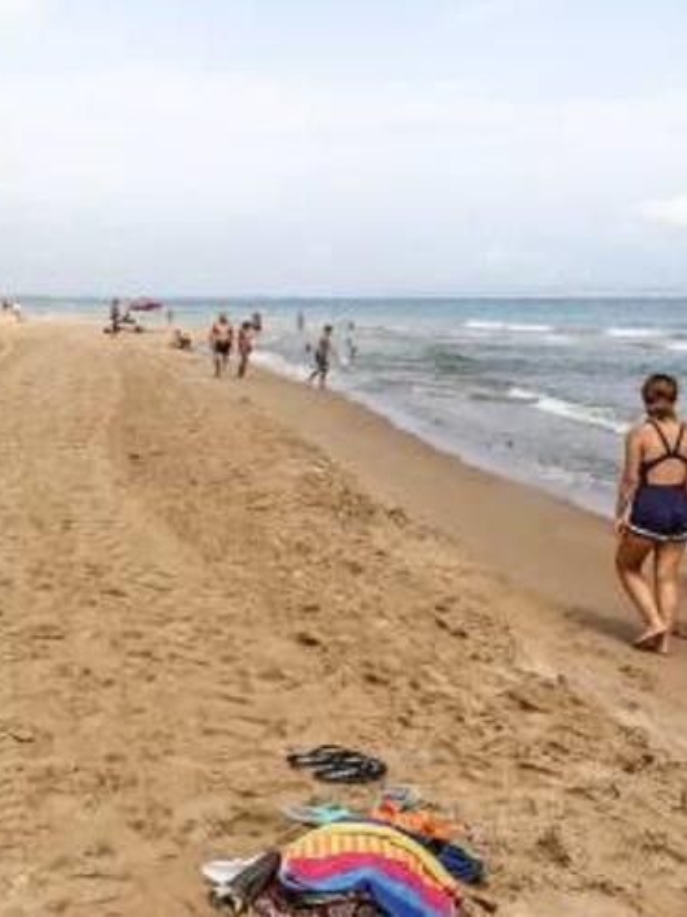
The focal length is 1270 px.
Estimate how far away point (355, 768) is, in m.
5.176
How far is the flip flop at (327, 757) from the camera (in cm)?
536.3
